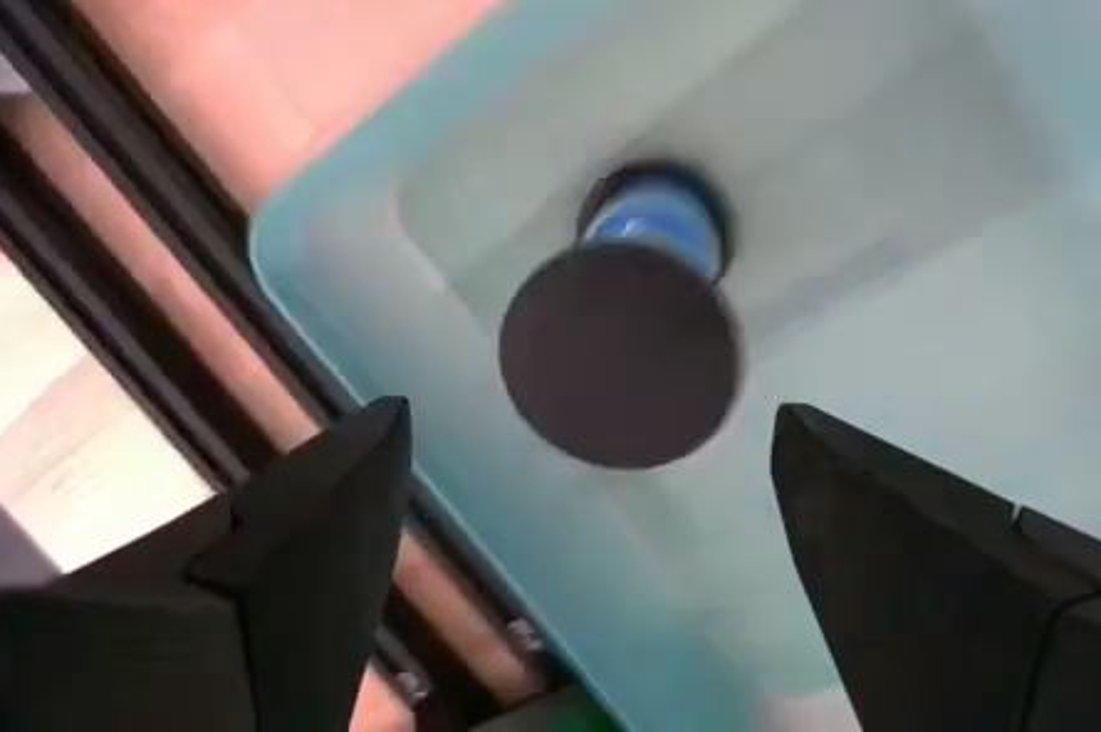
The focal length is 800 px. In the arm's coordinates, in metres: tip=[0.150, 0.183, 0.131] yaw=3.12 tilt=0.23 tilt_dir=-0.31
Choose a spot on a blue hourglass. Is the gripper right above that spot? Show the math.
Blue hourglass: pixel (622, 349)
Going straight down, the gripper lands at: (620, 333)
Gap right in the picture ≈ 0.001 m
Gap up in the picture ≈ -0.003 m
Picture right, in the arm's axes = (cos(yaw), sin(yaw)) = (cos(3.12), sin(3.12)) = (-1.000, 0.022)
Picture up, in the arm's axes = (-sin(yaw), cos(yaw)) = (-0.022, -1.000)
Move = gap right · picture right + gap up · picture up = 0.001 · (-1.000, 0.022) + (-0.003) · (-0.022, -1.000) = (-0.001, 0.003) m
Goal = tip + move = (0.150, 0.183) + (-0.001, 0.003) = (0.149, 0.186) m
Distance to move = √((-0.001)² + 0.003²) = 0.003 m
Lined up (within 0.02 m)? 0.003 < 0.02, so yes
